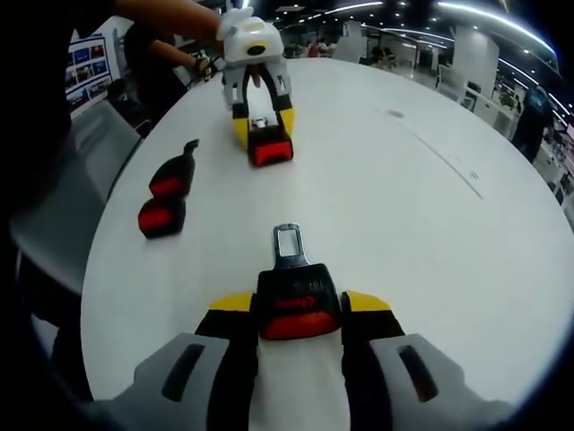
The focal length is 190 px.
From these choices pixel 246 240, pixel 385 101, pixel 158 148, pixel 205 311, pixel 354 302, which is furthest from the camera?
pixel 385 101

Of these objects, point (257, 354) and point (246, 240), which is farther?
point (246, 240)

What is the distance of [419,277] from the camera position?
11.9 centimetres

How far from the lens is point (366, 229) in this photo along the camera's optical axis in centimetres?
15.5

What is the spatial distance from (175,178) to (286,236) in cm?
14.4

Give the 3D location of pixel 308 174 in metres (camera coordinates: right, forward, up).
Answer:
(0.018, 0.208, 0.040)

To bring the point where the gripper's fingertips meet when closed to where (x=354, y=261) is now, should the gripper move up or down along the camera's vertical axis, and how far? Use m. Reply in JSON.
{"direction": "up", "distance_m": 0.023}

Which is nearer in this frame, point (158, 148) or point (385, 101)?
point (158, 148)

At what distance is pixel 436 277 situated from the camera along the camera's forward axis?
116 millimetres

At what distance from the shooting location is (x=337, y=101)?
38.4 centimetres

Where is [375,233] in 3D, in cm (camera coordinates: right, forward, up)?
(7.1, 15.2, -1.9)

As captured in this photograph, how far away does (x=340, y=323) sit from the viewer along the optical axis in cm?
9.1

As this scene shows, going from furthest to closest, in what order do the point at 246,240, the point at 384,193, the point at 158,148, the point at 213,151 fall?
the point at 158,148, the point at 213,151, the point at 384,193, the point at 246,240

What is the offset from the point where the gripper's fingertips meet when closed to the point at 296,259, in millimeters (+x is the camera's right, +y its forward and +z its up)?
(-1, 9, 26)

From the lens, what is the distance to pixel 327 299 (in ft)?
0.318

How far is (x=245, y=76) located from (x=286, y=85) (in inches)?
2.47

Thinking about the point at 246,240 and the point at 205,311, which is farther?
the point at 246,240

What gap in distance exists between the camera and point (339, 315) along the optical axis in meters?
0.092

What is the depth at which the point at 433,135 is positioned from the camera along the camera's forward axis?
10.69 inches

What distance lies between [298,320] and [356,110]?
38.5cm

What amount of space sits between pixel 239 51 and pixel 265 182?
0.594 feet

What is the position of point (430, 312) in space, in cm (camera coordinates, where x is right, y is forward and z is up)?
(10.3, 9.9, -7.6)

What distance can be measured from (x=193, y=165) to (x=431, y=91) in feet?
3.513

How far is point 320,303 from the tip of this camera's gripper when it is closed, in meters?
0.034

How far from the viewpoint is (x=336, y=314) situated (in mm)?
92

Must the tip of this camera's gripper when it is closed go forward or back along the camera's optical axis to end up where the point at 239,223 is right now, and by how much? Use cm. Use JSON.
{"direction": "forward", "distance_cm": 4.6}

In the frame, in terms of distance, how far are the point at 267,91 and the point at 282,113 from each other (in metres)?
0.358
